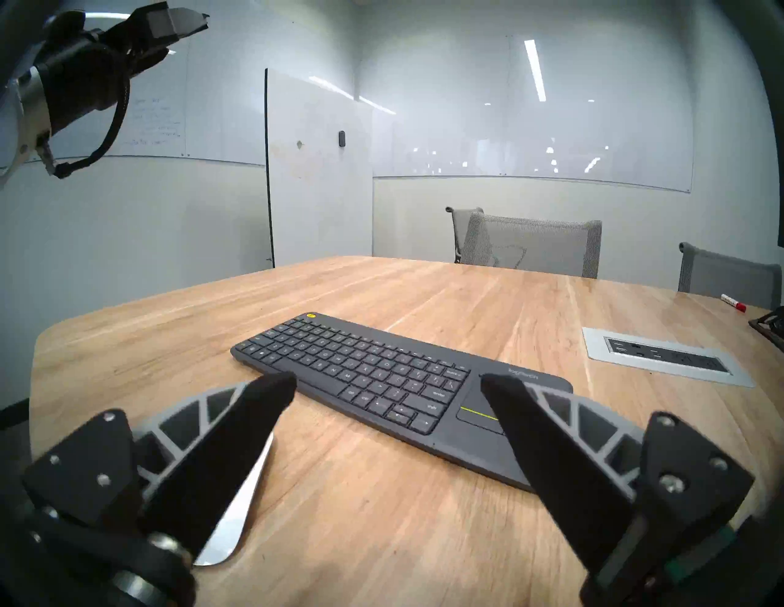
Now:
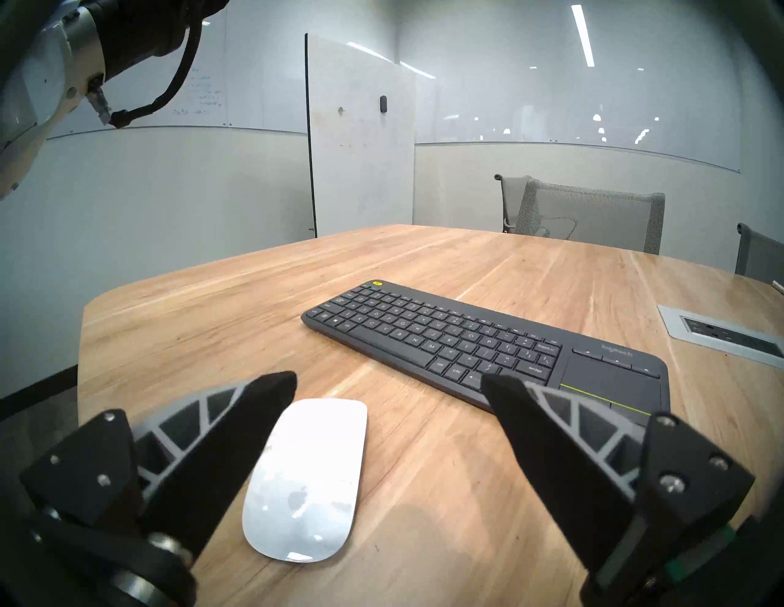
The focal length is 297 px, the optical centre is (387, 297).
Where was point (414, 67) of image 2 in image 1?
[374, 102]
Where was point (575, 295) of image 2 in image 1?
[502, 321]
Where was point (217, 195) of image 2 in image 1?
[173, 225]
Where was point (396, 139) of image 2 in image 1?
[355, 172]
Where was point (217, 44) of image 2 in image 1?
[179, 76]
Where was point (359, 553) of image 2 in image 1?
[248, 561]
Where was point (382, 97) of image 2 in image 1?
[341, 132]
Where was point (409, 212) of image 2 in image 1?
[369, 244]
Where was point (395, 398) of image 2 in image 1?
[307, 425]
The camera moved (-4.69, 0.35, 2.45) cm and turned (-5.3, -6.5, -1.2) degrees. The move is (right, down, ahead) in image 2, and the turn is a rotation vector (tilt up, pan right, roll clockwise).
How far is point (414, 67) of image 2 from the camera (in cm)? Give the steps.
Match in image 1: (374, 102)
Lens distortion: too large to triangulate
Depth ≈ 256.8 cm
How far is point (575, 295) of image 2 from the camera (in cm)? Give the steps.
Match in image 1: (502, 321)
Lens distortion: too large to triangulate
Depth ≈ 43.3 cm
